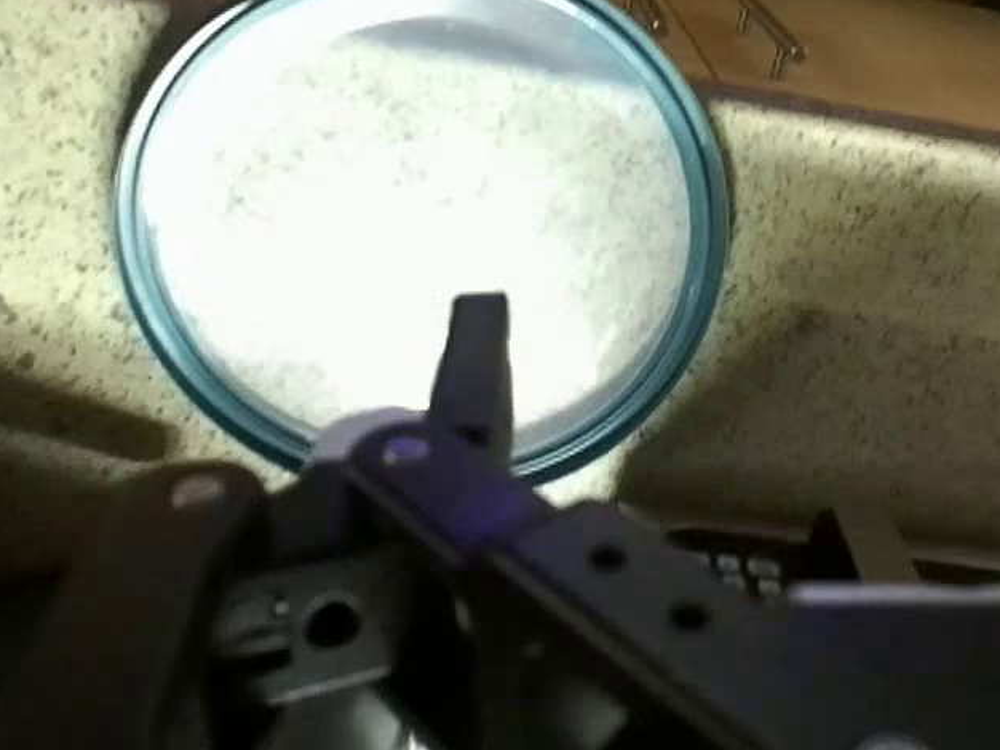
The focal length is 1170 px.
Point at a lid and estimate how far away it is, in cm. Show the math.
Position in the image: (420, 135)
Opposite edges: (119, 194), (725, 225)
Apparent size = √((725 − 119)² + (225 − 194)²) = 607 px
Physical size ≈ 29.3 cm
Depth = focal length × physical size ÷ apparent size = 1170 × 29.3 ÷ 607 = 56.5 cm
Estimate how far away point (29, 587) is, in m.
0.64
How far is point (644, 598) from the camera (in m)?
0.09
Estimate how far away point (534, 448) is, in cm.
64.3
